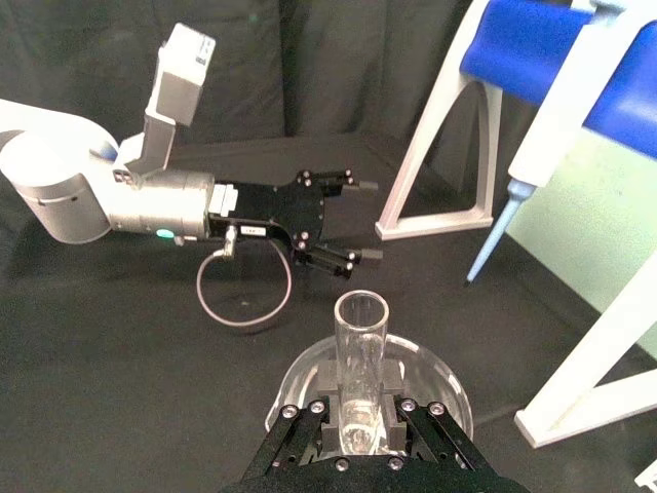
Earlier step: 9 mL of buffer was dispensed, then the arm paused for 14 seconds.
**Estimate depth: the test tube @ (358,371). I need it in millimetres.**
138 mm

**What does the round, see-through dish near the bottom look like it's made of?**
Clear glass or plastic

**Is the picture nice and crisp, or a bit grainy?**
It's a bit grainy and soft, though the main objects are still easy to make out.

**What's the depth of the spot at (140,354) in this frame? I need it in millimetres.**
356 mm

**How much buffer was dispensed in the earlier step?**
9 mL

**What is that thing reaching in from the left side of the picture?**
It's a white and grey robot arm with a black two-fingered gripper on its end.

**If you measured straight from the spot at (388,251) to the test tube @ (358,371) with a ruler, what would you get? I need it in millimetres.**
367 mm

